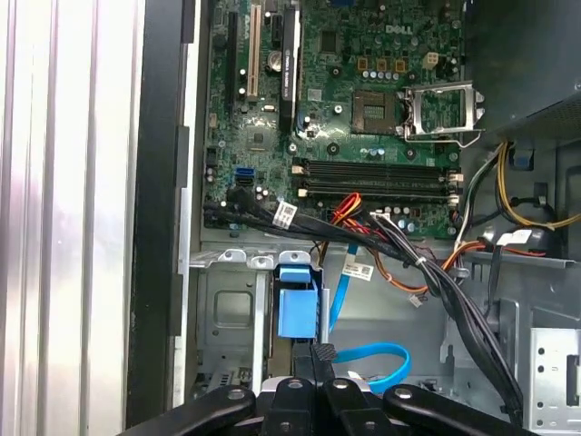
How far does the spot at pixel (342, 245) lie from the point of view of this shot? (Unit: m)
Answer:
0.352 metres
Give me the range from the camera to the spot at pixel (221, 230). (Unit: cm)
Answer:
34.6 centimetres
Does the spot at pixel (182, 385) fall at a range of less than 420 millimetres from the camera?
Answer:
yes
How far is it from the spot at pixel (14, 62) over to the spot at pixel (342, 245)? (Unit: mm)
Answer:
366 millimetres
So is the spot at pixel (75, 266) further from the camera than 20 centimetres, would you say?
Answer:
yes
